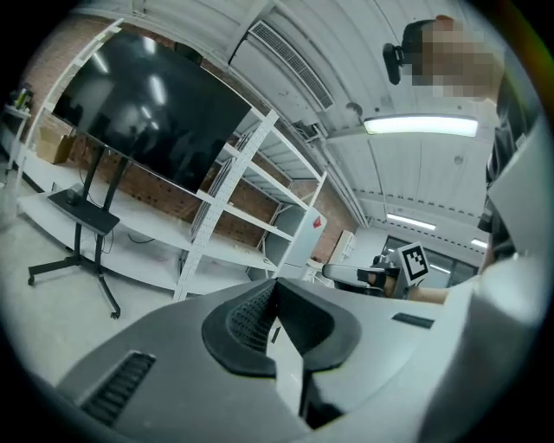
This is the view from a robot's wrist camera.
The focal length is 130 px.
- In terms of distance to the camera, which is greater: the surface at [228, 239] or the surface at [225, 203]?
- the surface at [228, 239]
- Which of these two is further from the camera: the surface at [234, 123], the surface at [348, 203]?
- the surface at [348, 203]
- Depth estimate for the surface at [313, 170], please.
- 1.47m
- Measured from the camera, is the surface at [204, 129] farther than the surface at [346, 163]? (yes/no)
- no
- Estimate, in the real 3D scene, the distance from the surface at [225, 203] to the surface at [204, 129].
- 0.55m
